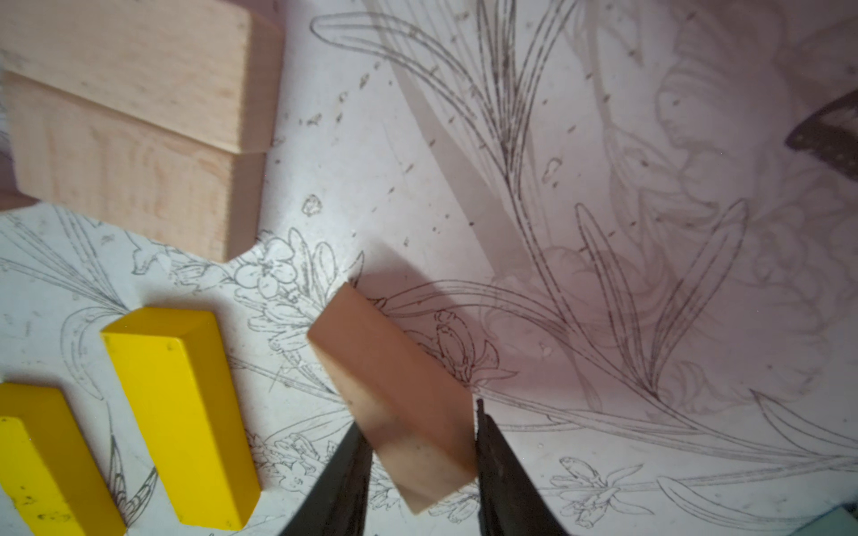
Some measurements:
Does moving the yellow bar @ (165, 347) to the image centre require increasing its x-coordinate?
yes
Filling the blank in 'the small beige block @ (409, 403) is to the ___ of the yellow bar @ (165, 347)', which word makes it false, right or left?
left
